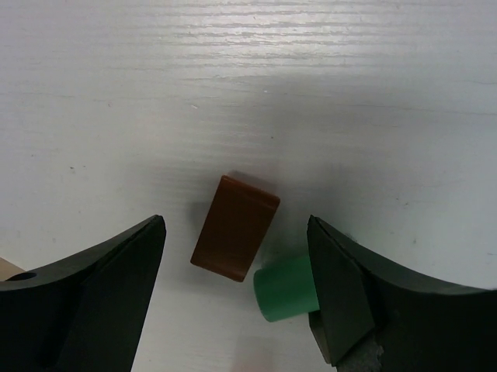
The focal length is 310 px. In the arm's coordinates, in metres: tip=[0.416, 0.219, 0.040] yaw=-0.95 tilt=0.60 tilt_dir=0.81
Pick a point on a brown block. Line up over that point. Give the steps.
Brown block: at (234, 227)
Where the gripper would land: (236, 223)
Error right in the image ≈ -0.001 m
Error up in the image ≈ -0.003 m
Image right, in the arm's axes = (cos(yaw), sin(yaw)) = (cos(-0.95), sin(-0.95)) = (0.582, -0.813)
Image up, in the arm's axes = (-sin(yaw), cos(yaw)) = (0.813, 0.582)
Move = error right × image right + error up × image up = -0.001 × (0.582, -0.813) + (-0.003) × (0.813, 0.582) = (-0.003, -0.001) m
Target = tip + move = (0.416, 0.219) + (-0.003, -0.001) = (0.413, 0.218) m
Length of the move = √((-0.003)² + (-0.001)²) = 0.003 m
Already lined up (within 0.02 m)? 0.003 < 0.02, so yes
